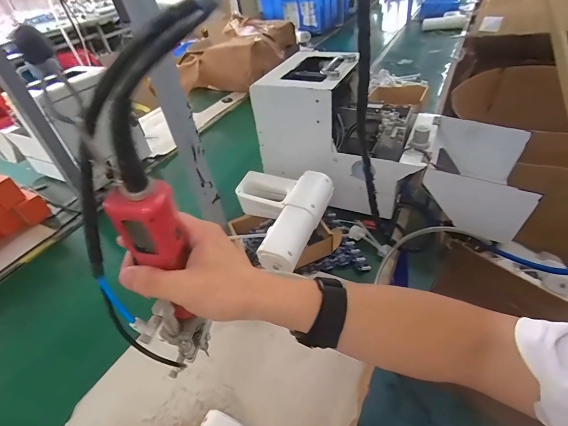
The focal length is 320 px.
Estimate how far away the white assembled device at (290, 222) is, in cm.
58.4
